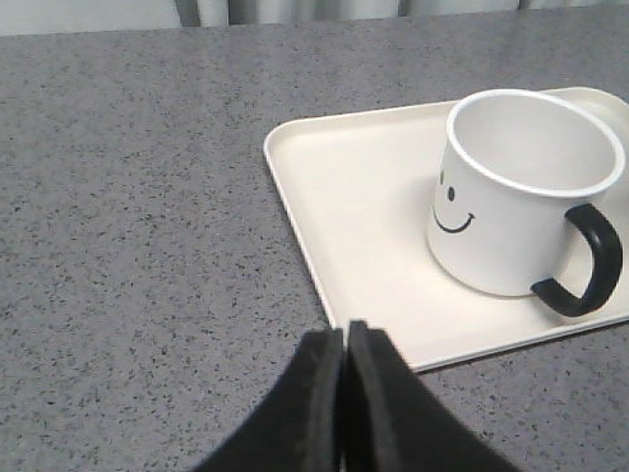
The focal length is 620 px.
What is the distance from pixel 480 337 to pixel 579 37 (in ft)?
1.347

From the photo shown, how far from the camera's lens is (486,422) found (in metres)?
0.303

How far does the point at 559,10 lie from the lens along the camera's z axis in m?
0.652

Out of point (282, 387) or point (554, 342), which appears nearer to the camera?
point (282, 387)

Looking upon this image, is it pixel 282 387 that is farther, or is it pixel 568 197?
pixel 568 197

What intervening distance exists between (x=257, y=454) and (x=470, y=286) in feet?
0.967

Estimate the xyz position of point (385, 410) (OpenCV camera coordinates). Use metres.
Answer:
(0.010, 0.024, 0.087)

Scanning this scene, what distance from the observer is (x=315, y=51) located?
556 millimetres

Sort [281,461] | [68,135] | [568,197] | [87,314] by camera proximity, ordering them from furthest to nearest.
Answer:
[68,135], [87,314], [568,197], [281,461]

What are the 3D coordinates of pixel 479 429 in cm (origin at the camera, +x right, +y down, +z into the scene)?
(7.9, 9.3, 30.0)

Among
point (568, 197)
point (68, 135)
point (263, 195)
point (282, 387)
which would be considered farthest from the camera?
point (68, 135)

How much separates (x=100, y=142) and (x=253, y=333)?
19.7 centimetres

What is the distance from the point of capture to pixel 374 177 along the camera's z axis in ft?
1.411

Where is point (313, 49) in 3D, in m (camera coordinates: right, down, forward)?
(-0.001, -0.167, 0.557)

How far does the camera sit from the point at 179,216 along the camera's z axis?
394mm

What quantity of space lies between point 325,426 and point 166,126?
40.4cm

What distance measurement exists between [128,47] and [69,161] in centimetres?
15.5

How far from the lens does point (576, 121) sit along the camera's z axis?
34.0 centimetres

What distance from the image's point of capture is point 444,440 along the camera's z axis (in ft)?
0.256

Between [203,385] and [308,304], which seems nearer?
[203,385]

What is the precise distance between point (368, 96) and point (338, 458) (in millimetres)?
434

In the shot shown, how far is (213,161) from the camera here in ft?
1.428

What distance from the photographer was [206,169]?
42.9 centimetres
